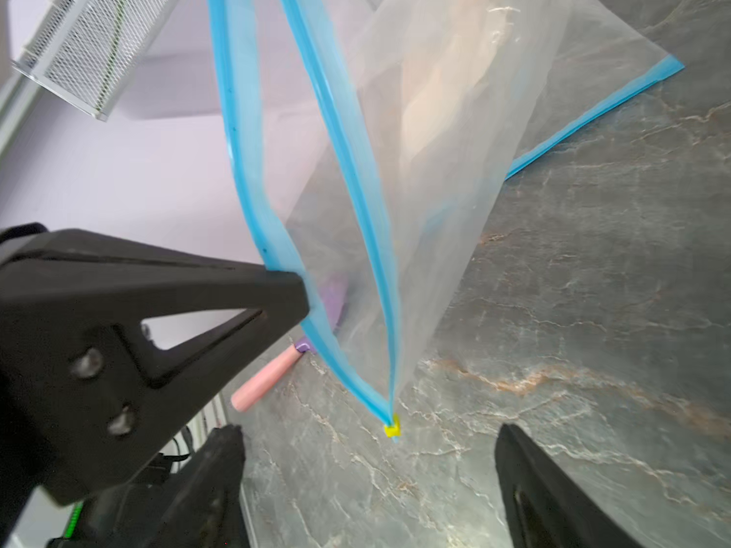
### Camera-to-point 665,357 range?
17.0 centimeters

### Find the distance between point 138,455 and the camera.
9.2 centimeters

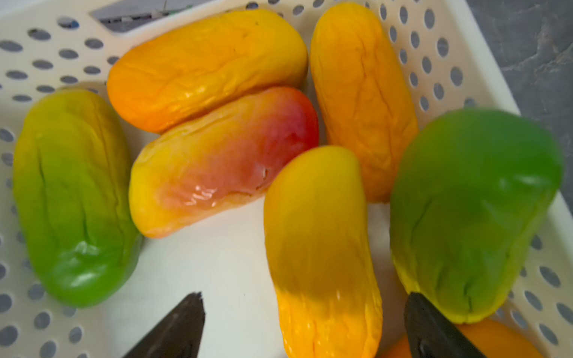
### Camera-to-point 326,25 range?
14.2 centimeters

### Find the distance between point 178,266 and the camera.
17.9 centimeters

